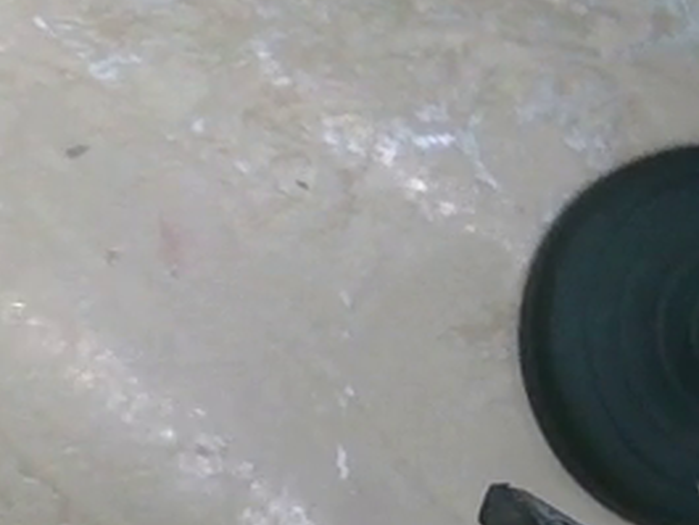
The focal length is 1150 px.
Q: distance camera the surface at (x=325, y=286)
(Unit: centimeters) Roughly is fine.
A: The camera is 31 cm from the surface at (x=325, y=286).
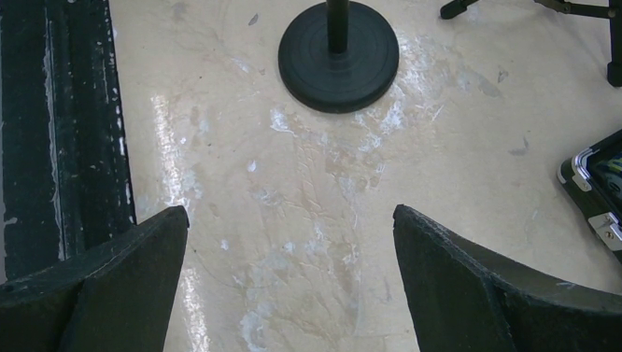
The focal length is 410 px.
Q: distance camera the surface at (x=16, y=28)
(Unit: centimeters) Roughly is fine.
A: The camera is 39 cm from the surface at (x=16, y=28).
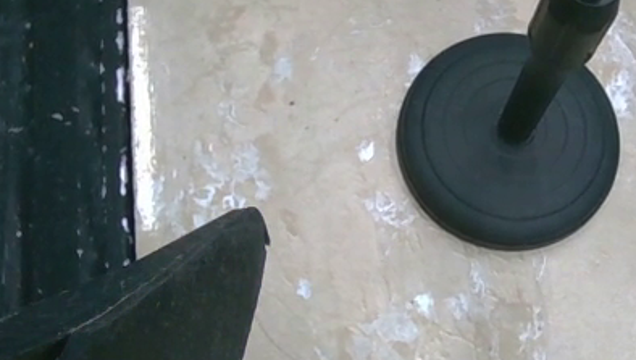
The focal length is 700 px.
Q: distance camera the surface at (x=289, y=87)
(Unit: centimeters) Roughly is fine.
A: The camera is 35 cm from the surface at (x=289, y=87).
